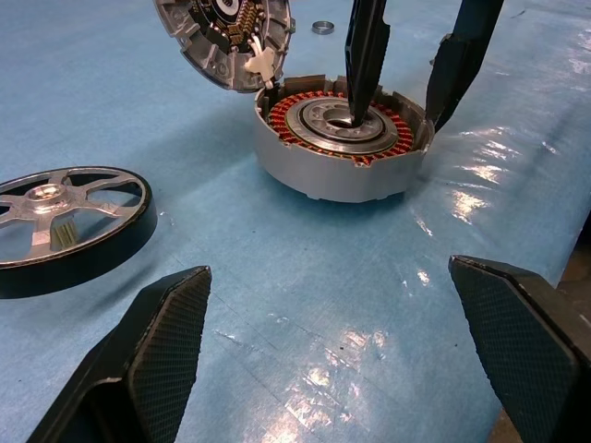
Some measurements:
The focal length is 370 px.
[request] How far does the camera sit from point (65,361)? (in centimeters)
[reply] The camera is 13.0 cm from point (65,361).
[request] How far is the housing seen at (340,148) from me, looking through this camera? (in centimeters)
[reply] Maybe 17.3 cm.
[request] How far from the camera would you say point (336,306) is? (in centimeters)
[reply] Approximately 14.9 cm.
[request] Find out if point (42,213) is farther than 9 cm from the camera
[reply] Yes
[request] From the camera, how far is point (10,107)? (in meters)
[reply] I'd say 0.239 m.
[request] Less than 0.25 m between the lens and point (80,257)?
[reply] Yes
